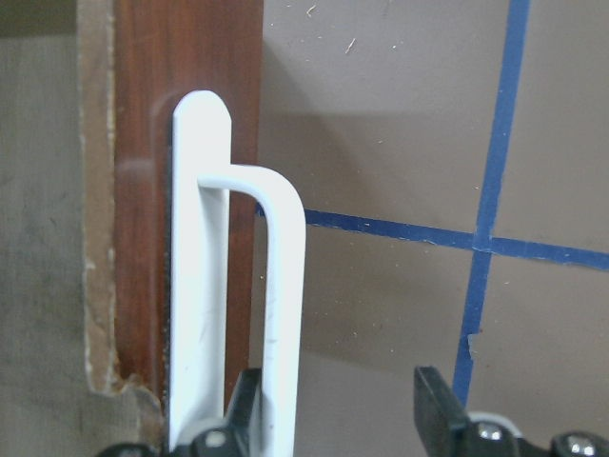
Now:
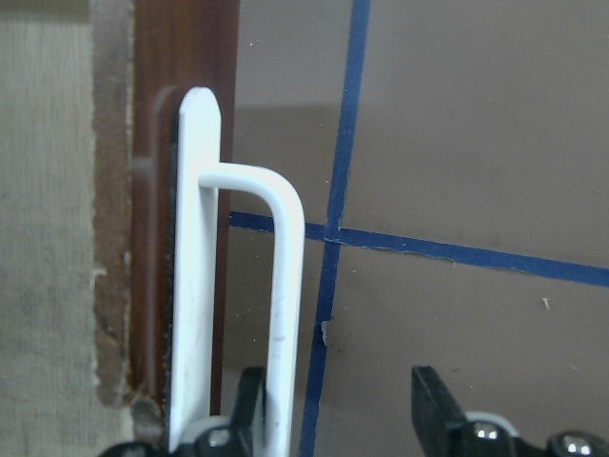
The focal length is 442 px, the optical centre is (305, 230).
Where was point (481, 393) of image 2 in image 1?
out of view
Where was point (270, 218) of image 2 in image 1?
[412, 226]
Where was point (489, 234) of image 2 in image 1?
out of view
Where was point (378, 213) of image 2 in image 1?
[536, 221]
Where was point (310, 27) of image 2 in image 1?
[461, 25]
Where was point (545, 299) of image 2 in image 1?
out of view
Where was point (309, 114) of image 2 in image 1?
[458, 117]
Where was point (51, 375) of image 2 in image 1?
hidden
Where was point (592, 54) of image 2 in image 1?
out of view
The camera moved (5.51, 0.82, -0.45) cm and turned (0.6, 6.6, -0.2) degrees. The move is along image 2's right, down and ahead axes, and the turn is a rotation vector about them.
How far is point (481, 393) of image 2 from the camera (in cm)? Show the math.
Match in image 1: out of view, so can't triangulate
Depth by eye ≈ 25.2 cm
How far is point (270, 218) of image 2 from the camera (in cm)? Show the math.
Match in image 1: (412, 226)
Lens distortion: small
Without the rotation = (412, 226) rotated by (-0.6, -6.6, 0.2) degrees = (359, 231)
Parallax in x = 359 − 270 = 89 px
Pixels from centre = 359 − 305 = 54 px
Depth = (focal length × move right − pixels from centre × move ahead) ÷ parallax = (442 × 5.51 − 54 × (-0.45)) ÷ 89 = (2435.42 − (-24.3)) ÷ 89 = 2459.72 ÷ 89 = 27.6 cm
